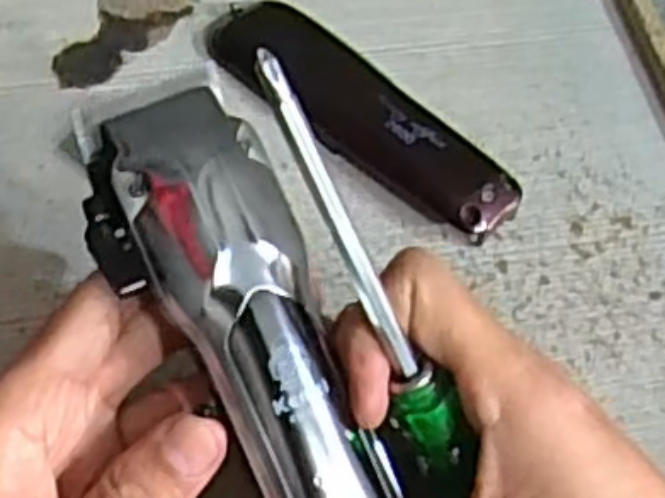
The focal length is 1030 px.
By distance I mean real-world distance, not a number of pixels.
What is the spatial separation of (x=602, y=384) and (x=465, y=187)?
0.086 m

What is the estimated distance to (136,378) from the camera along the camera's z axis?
1.026 ft

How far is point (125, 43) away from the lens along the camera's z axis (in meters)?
0.433

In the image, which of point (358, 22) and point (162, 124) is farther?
point (358, 22)

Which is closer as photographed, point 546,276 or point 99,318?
point 99,318

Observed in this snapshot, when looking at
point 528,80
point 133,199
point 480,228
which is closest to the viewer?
point 133,199

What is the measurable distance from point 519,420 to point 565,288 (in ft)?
0.400

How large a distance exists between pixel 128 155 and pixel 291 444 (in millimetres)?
92

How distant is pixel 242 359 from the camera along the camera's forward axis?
0.283m

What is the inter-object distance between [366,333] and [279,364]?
0.084 ft

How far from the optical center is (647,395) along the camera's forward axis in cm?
37.1

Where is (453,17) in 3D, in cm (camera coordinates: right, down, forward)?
(5.4, -10.3, 45.6)

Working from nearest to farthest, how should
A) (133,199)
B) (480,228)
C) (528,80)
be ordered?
(133,199)
(480,228)
(528,80)

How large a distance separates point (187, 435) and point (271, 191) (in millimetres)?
72

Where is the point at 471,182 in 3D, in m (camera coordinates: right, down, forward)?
(0.052, -0.025, 0.390)

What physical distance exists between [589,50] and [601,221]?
9.0 centimetres

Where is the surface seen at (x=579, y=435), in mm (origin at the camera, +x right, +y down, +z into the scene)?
(66, 50, 281)

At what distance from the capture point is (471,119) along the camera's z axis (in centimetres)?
42.5

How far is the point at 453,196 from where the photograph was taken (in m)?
0.388

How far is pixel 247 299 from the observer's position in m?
0.283

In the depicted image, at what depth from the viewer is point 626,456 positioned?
0.944 feet

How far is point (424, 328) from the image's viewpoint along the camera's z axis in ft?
0.937

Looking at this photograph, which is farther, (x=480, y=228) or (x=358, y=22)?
(x=358, y=22)
